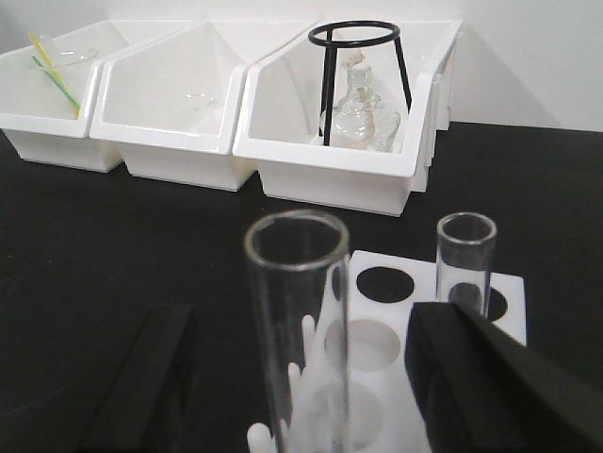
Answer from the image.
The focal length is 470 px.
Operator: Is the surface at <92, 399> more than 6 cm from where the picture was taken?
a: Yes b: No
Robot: a
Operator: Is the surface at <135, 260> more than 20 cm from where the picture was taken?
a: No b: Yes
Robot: b
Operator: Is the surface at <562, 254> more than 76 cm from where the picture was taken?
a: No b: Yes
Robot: a
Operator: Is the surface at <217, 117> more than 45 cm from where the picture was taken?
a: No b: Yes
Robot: b
